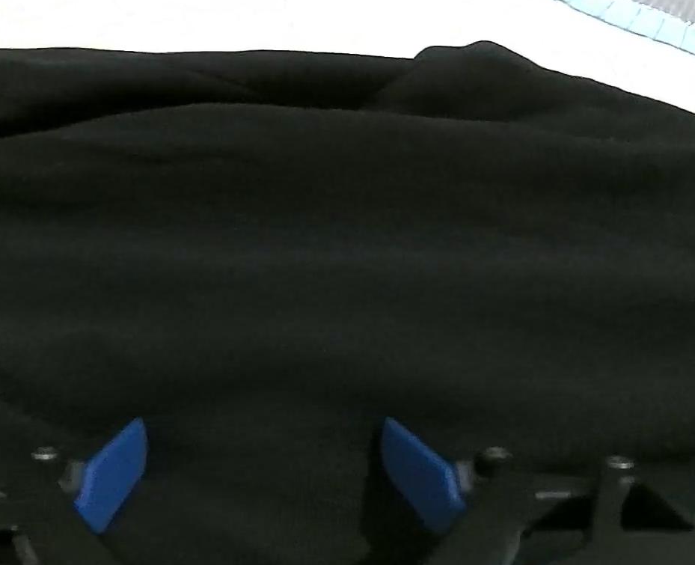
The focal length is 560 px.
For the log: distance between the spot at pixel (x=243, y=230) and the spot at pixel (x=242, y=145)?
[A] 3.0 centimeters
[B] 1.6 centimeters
A
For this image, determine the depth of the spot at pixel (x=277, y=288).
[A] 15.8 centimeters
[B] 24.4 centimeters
A
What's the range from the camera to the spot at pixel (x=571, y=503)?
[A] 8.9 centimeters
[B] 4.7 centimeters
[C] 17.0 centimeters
A
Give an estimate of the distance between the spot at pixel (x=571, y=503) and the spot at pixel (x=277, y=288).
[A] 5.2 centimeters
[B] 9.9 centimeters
B
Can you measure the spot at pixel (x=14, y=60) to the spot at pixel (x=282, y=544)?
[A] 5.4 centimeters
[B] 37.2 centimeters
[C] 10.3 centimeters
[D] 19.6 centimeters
D
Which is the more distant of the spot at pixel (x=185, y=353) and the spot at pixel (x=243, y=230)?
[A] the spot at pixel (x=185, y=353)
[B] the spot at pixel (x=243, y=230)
B
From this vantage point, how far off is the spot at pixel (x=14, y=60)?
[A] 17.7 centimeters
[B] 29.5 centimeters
A
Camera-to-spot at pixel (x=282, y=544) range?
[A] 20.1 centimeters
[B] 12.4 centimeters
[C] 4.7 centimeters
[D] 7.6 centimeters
B
